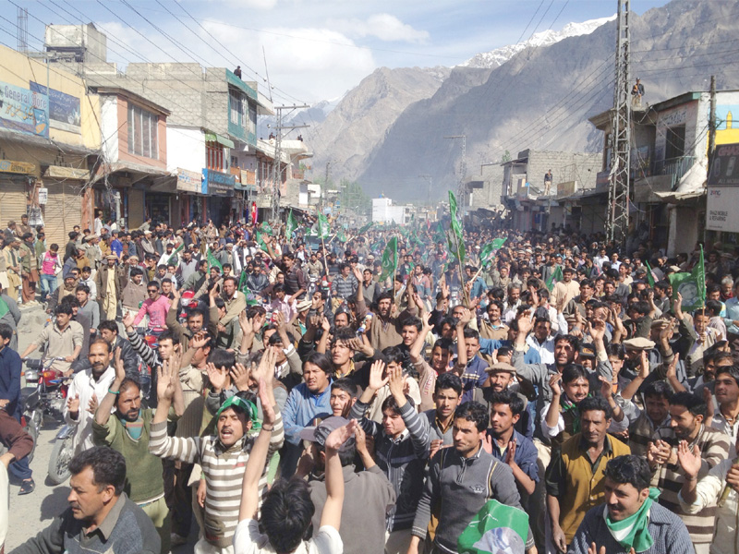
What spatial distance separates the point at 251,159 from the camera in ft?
136

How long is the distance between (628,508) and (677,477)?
807 millimetres

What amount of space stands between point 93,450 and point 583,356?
13.7ft

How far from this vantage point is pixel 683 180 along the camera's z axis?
20.0 meters

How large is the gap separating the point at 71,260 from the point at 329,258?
6.67 m

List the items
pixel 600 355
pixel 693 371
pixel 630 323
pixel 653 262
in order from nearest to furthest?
pixel 600 355, pixel 693 371, pixel 630 323, pixel 653 262

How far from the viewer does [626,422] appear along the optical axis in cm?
450

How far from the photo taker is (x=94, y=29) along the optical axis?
1334 inches

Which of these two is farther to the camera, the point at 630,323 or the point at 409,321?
the point at 630,323

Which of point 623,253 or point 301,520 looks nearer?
point 301,520

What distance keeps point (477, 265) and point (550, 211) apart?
72.6 ft

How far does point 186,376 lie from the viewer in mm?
5523

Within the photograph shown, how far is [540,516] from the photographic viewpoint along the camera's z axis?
4.43 m

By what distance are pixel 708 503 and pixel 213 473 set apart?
8.82ft

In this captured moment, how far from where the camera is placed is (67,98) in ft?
64.2

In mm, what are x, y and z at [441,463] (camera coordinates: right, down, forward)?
(396, 1031, 3715)

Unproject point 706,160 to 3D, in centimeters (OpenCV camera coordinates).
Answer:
(1011, -351, 2016)

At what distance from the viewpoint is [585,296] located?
9.83 m

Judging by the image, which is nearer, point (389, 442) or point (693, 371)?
point (389, 442)

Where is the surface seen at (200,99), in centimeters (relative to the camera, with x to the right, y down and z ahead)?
(-820, -865, 3262)

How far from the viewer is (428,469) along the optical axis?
3842 mm

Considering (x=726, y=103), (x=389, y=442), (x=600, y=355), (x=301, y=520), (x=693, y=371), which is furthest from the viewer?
(x=726, y=103)

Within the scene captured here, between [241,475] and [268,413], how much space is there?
0.56 m
